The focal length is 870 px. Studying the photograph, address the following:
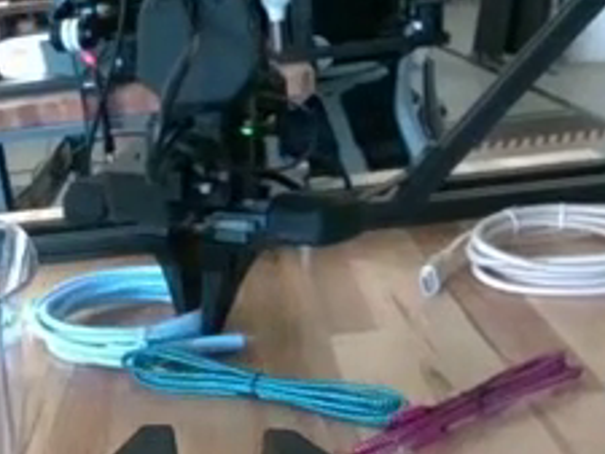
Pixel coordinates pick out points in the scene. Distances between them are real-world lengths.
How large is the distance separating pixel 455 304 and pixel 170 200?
0.195m

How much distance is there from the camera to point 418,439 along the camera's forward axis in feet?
1.386

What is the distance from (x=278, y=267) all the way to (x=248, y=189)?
0.503 feet

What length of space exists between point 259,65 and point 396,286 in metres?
0.194

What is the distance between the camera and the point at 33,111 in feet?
6.393

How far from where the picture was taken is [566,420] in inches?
17.12

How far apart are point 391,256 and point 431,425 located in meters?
0.239

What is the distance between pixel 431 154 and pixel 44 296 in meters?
0.360

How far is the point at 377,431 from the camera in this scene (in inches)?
17.03

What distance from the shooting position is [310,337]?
1.777 ft

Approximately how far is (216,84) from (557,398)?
0.778 feet

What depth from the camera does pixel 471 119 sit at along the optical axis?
0.782 m

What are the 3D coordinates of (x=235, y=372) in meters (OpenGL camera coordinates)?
(-0.038, -0.081, -0.481)

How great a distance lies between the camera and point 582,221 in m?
0.702

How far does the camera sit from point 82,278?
24.38 inches

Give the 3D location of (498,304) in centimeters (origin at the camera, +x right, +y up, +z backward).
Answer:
(11.9, -5.0, -56.7)

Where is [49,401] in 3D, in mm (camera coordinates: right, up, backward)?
(-145, -100, -480)

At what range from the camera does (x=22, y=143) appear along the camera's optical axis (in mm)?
2004
